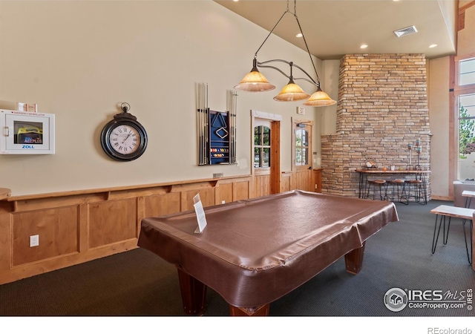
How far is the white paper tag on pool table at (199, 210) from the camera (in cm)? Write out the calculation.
Opposite edges: (198, 193), (201, 233)
Actual span ~ 29.1 cm
Span in the image = sqrt((201 - 198)**2 + (233 - 193)**2) = 40 px
Focal length ~ 250 px
Depth = focal length * actual span / span in the image = 250 * 29.1 / 40 = 181.9 cm
